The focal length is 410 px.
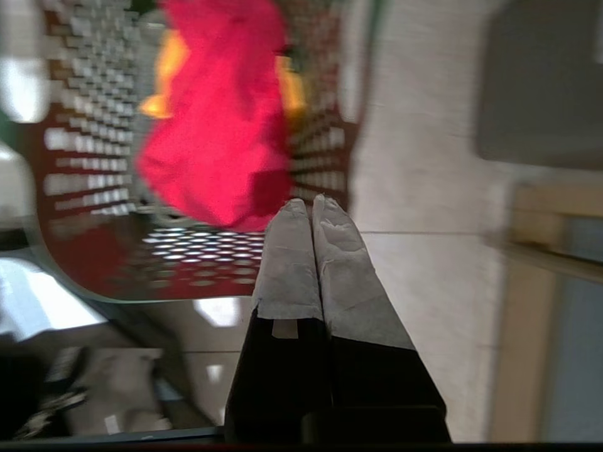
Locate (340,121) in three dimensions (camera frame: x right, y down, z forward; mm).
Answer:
(34, -93, 362)

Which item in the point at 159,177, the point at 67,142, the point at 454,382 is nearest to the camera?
the point at 67,142

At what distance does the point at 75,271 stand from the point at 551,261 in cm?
55.0

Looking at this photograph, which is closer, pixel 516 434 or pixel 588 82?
pixel 588 82

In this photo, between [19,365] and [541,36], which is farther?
[541,36]

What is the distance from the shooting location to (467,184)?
72.0cm

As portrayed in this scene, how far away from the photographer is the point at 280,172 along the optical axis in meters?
0.494

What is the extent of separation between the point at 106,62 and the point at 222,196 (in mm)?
204

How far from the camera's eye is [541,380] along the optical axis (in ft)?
2.139

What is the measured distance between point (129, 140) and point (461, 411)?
74.8cm

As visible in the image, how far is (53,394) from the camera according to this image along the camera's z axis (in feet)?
1.205

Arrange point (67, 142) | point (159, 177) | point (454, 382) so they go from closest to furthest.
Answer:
point (67, 142)
point (159, 177)
point (454, 382)

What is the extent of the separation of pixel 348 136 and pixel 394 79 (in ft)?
1.283

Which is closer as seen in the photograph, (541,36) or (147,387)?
(147,387)

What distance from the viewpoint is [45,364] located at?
1.238 feet

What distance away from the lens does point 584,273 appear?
480 mm

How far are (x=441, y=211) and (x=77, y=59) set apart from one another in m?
0.589

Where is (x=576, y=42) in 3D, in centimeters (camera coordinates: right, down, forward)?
(31.7, -21.2, 48.2)

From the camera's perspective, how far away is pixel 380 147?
0.688 meters

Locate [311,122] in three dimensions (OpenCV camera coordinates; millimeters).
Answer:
(11, -119, 465)

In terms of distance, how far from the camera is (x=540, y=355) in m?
0.657

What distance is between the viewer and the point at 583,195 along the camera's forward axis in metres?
0.576

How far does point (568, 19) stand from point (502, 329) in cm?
50.4
